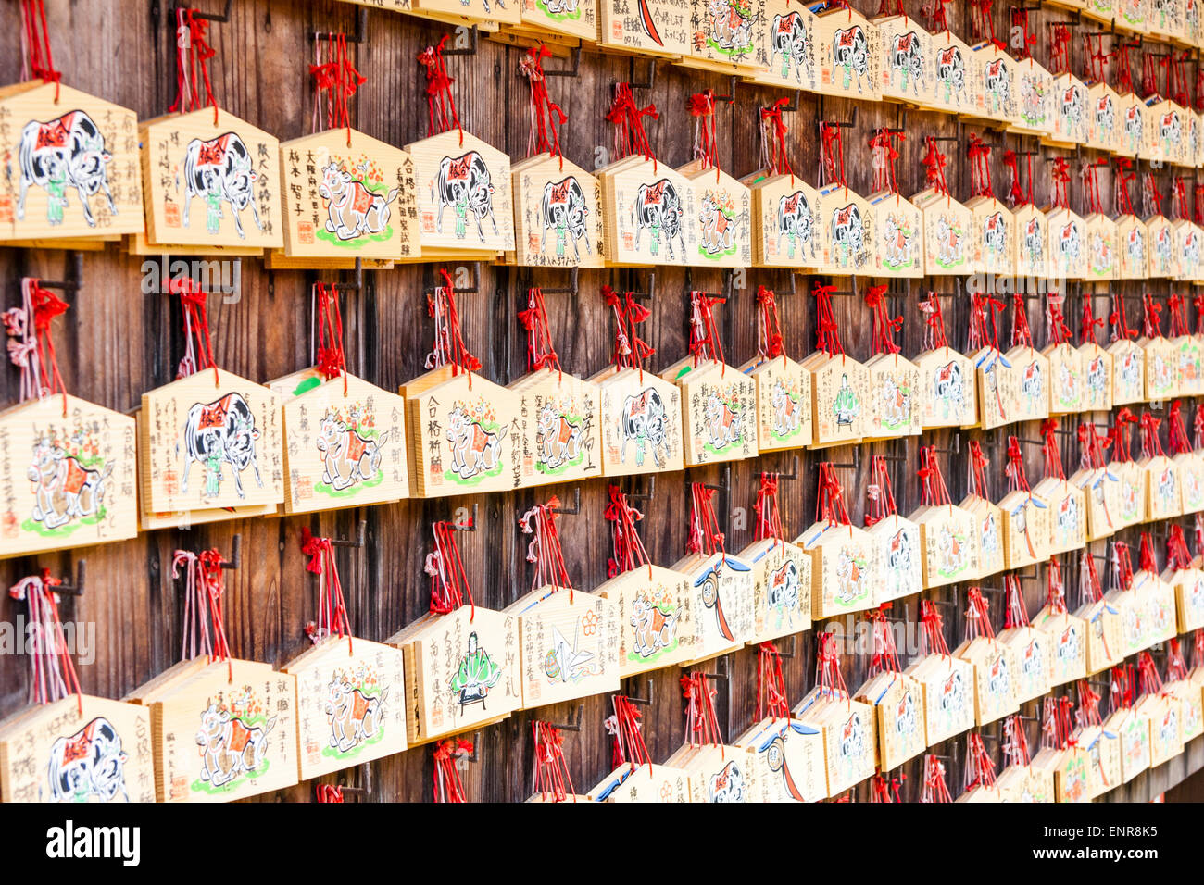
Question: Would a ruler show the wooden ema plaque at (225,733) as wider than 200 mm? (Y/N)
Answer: N

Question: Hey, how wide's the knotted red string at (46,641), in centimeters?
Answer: Approximately 2.9 cm.

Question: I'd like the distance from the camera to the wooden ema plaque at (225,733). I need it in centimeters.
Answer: Looks like 123.4 cm.

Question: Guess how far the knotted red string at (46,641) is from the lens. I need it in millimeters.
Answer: Depth: 1152 mm.

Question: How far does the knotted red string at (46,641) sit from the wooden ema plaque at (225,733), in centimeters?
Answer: Approximately 14.7 cm.

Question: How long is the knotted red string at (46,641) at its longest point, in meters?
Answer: It's about 0.082 m long.

